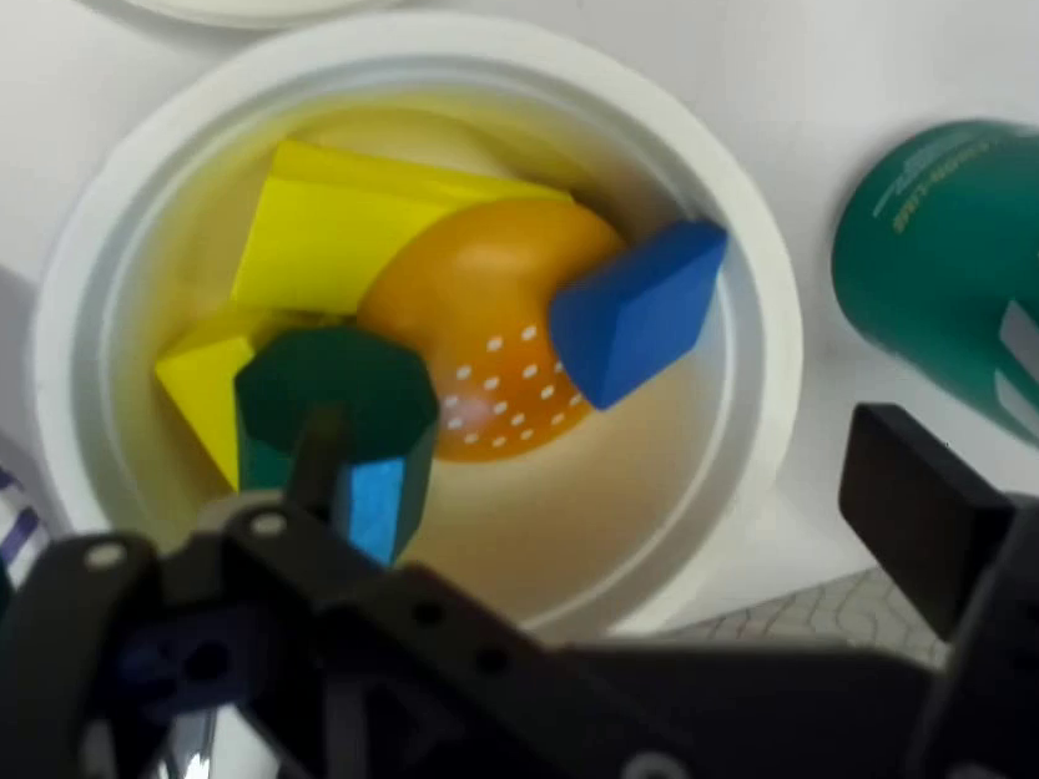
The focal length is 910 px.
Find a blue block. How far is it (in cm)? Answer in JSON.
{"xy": [641, 310], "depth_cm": 18.0}
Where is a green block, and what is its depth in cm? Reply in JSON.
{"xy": [354, 373], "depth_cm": 17.9}
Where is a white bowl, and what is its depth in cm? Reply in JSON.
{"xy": [579, 524], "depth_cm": 21.9}
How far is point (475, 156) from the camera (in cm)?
20.6
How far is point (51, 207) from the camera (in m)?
0.23
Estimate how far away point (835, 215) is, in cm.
24.7
